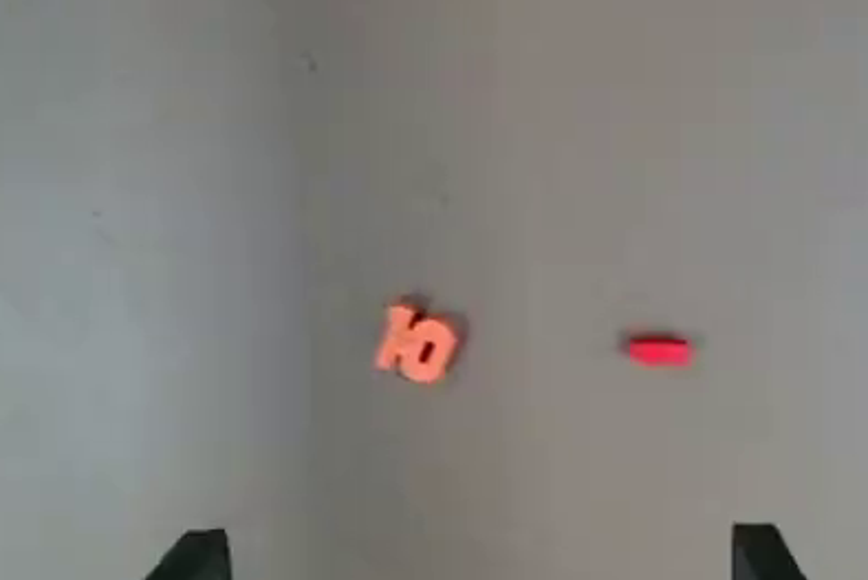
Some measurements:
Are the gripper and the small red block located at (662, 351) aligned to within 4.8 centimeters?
No
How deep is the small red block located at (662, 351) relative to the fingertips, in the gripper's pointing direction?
Looks like 29.9 centimeters.
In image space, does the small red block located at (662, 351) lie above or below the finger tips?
The small red block located at (662, 351) appears above the finger tips in the photo.
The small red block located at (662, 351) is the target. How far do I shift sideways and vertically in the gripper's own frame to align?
You'd move 7.5 centimeters to the right and 4.3 centimeters down.
